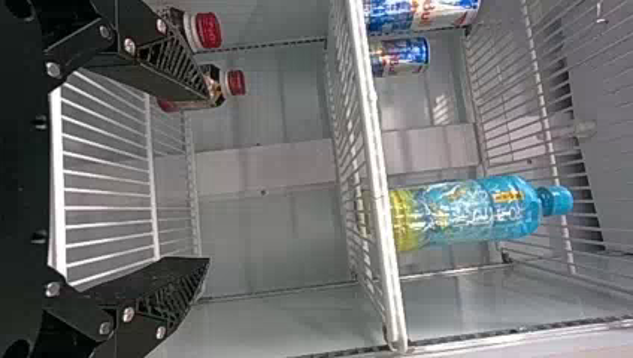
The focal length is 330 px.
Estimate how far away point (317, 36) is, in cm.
61.5
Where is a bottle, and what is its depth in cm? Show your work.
Pixel: (491, 209)
Opposite edges: (479, 180), (485, 241)
Size in pixels = sqrt((485 - 479)^2 + (241 - 180)^2) = 61 px
Real size: about 6.2 cm
Depth = focal length * real size / size in pixels = 330 * 6.2 / 61 = 33.5 cm
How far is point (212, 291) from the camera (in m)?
0.599
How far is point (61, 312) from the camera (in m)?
0.094
